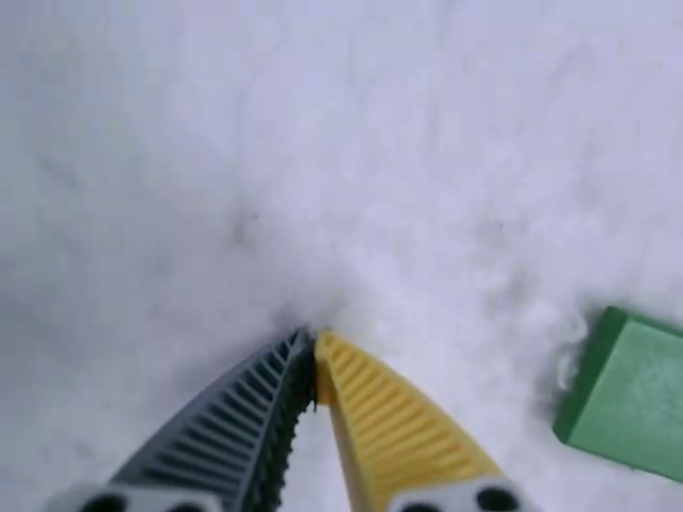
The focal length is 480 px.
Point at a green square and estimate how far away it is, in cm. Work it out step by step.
Location: (631, 396)
Endpoints: (614, 461), (660, 323)
Size in pixels = √((660 − 614)² + (461 − 323)²) = 145 px
Real size ≈ 3.5 cm
Distance from the camera = focal length × real size / size in pixels = 480 × 3.5 / 145 = 11.6 cm
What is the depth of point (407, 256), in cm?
11.8
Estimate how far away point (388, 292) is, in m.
0.120
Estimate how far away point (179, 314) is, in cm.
12.3
